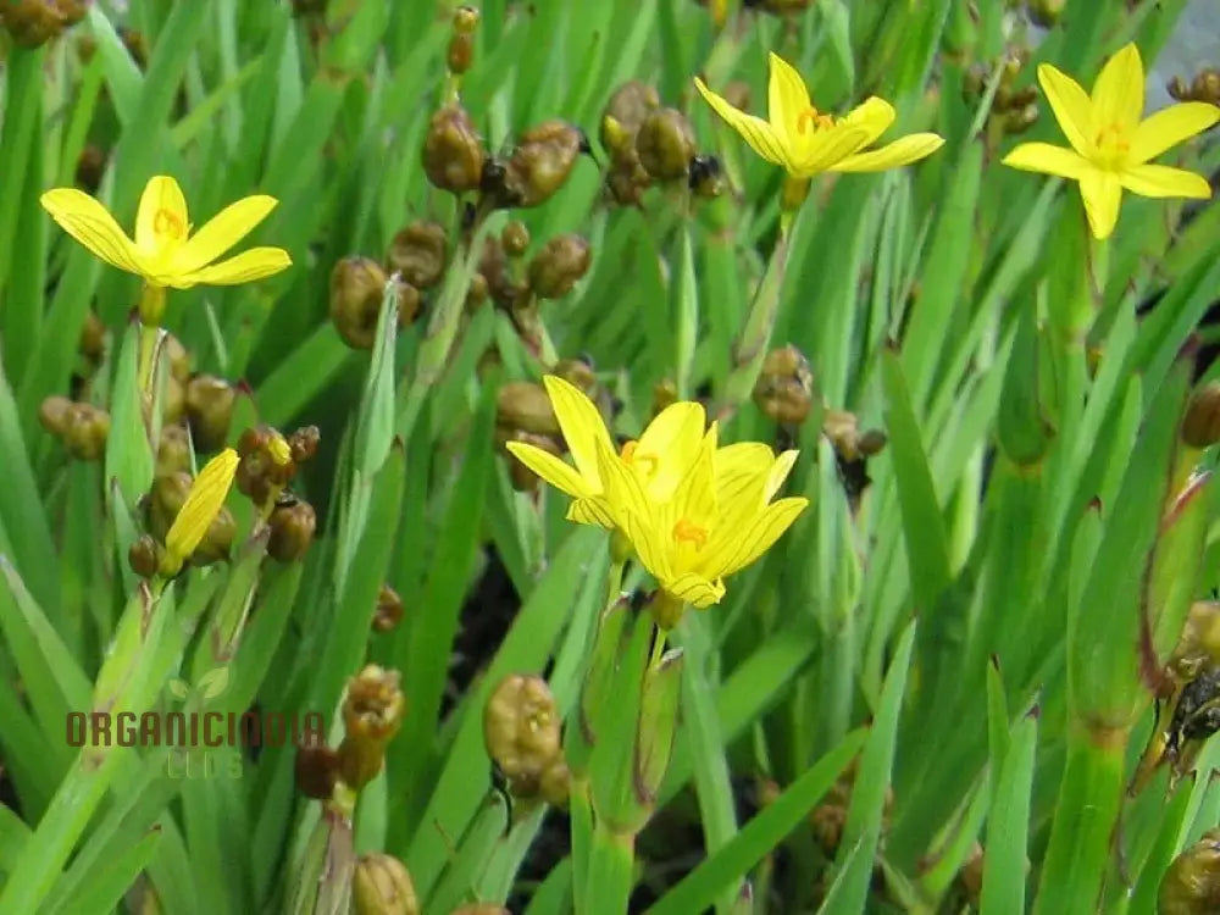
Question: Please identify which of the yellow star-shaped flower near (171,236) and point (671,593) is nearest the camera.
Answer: point (671,593)

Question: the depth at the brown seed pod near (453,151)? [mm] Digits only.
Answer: 252

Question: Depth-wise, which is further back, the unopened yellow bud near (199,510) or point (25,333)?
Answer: point (25,333)

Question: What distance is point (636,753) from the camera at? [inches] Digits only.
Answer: 7.7

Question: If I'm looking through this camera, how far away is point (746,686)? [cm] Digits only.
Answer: 27.5

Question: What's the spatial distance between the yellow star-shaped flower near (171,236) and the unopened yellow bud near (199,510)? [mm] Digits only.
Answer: 56

